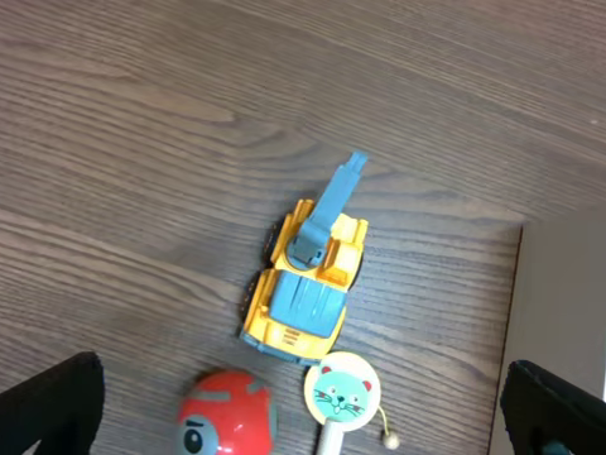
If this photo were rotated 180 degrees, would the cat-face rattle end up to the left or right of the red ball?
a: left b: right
a
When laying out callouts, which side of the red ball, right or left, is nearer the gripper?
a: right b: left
a
